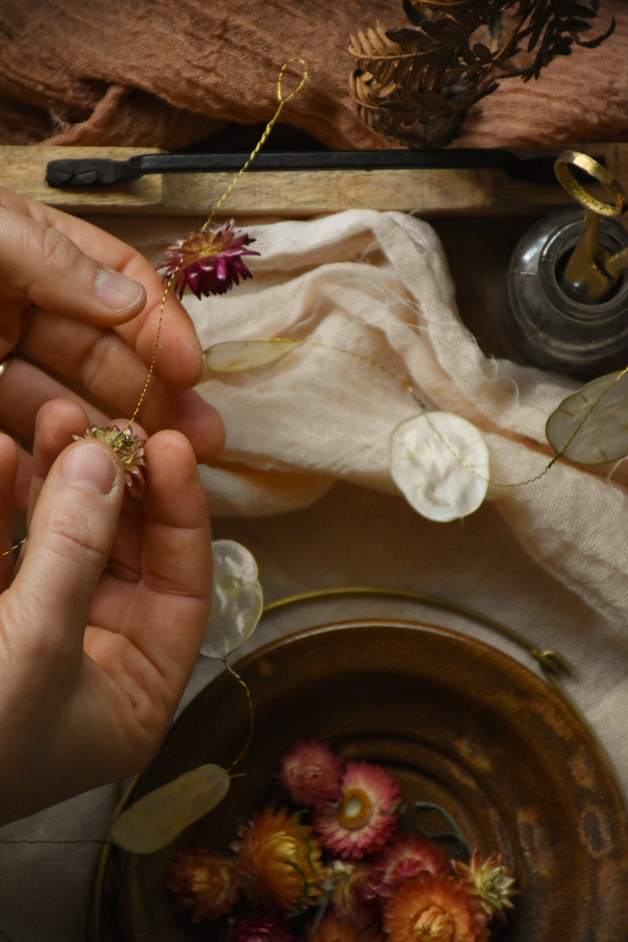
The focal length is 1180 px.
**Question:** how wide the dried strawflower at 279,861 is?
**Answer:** Roughly 3.6 centimeters.

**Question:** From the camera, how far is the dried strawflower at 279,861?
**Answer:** 39.6 centimeters from the camera.

